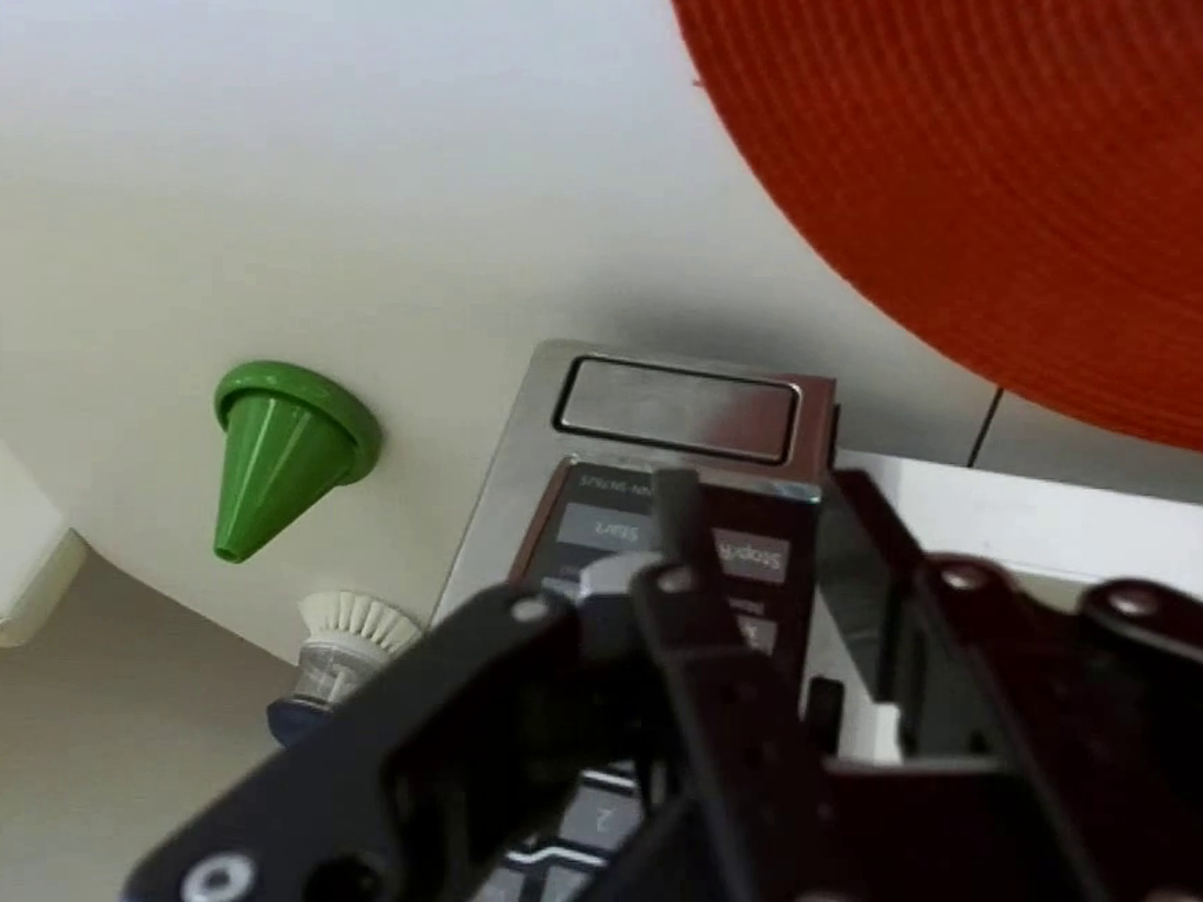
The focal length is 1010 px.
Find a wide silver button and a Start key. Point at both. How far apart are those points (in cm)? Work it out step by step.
Wide silver button: at (675, 408), depth ~ 28.1 cm
Start key: at (602, 528), depth ~ 25.8 cm
Gap across the image ~ 3.7 cm
Depth gap = 28.1 - 25.8 = 2.3 cm
Straight-line distance = sqrt(gap across the image**2 + depth gap**2) = sqrt(3.7**2 + 2.3**2) = 4.4 cm
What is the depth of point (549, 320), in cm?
33.2
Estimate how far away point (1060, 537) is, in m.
0.282
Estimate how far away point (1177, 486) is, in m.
0.317
